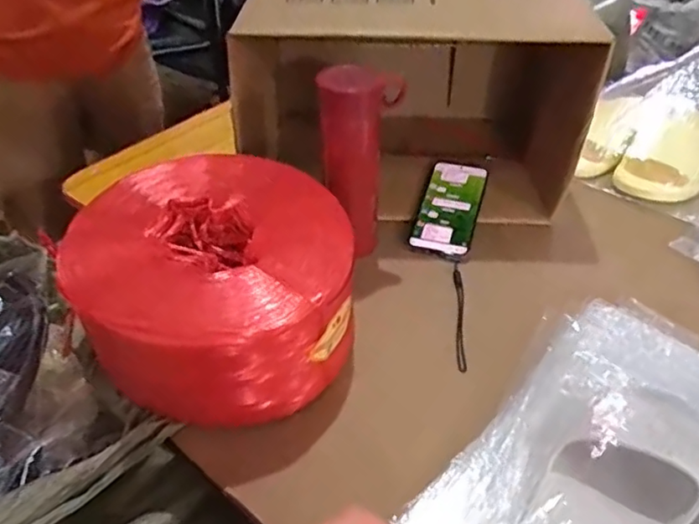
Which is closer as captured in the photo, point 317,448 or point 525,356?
point 317,448

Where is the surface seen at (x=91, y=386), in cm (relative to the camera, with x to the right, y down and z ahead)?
(-26.7, 12.9, 59.8)

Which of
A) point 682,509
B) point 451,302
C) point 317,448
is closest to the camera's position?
point 682,509

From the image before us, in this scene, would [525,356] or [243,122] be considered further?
[243,122]

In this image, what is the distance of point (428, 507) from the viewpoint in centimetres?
46.6

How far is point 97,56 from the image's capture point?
958 mm

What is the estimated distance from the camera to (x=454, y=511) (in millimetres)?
463

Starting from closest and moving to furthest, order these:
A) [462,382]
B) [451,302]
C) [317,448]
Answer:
[317,448]
[462,382]
[451,302]

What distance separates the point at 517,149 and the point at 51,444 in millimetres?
794

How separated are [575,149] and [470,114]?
0.291 meters

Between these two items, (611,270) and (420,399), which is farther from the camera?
(611,270)

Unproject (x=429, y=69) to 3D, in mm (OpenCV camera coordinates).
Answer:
(126, -303, 909)

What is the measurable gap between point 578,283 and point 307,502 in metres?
0.398

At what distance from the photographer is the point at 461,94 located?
3.073 ft

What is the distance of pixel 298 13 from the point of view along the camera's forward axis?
674mm

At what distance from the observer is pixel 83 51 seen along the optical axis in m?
0.923

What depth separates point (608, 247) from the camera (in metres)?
0.719

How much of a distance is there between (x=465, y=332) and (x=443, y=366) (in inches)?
2.21

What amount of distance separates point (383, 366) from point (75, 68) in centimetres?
73.2

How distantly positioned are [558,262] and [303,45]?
494 mm

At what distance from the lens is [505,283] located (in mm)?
678

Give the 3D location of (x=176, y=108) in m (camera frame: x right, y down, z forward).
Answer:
(-0.406, -0.361, 1.354)

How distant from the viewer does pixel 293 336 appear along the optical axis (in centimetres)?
48.7
